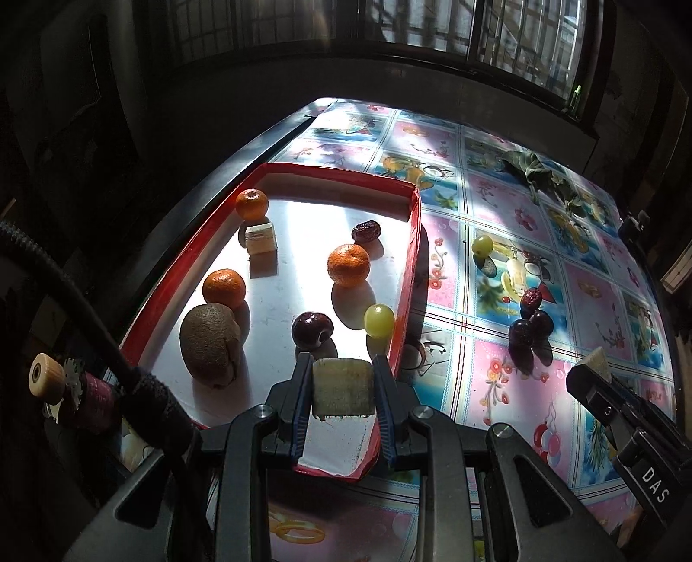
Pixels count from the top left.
> What would the coordinates of the date be in the camera's reference frame (x forward, y right, z up), in centimetres?
[24.9, 2.0, 5.6]
> Estimate the camera-relative 3D coordinates of the green grape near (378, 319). Units: centimetres. Axes: x forward, y right, z up.
[19.2, 2.6, -1.9]
> how far is the pale cut fruit chunk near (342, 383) from the camera along each axis (x forward, y right, z up)? give three numbers in centimetres.
[10.3, 0.0, -3.7]
> How many centimetres is the kiwi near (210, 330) from the camera along each axis? The axes are x forward, y right, z up; give signed x, y, z.
[15.9, -8.7, -2.5]
